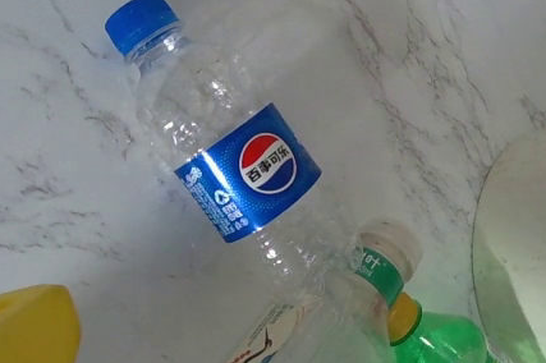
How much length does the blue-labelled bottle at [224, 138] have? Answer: The physical length of the blue-labelled bottle at [224, 138] comes to roughly 15.5 centimetres.
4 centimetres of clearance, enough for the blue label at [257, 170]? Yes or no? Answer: no
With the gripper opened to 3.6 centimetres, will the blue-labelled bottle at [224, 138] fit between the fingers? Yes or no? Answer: no
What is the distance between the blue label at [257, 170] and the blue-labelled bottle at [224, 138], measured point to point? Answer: A straight line from the blue label at [257, 170] to the blue-labelled bottle at [224, 138] would be 2.0 centimetres long.
